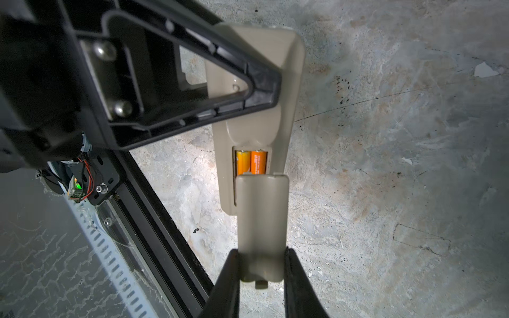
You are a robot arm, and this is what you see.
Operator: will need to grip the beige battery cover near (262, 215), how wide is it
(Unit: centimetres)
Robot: approx. 2.4 centimetres
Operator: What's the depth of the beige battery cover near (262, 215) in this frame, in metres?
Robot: approx. 0.084 metres
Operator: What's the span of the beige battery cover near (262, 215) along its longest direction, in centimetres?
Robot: approx. 4.8 centimetres
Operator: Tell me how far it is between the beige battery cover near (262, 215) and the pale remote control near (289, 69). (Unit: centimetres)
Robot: approx. 6.6 centimetres
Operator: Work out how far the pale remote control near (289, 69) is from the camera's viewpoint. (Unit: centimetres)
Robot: approx. 8.5 centimetres
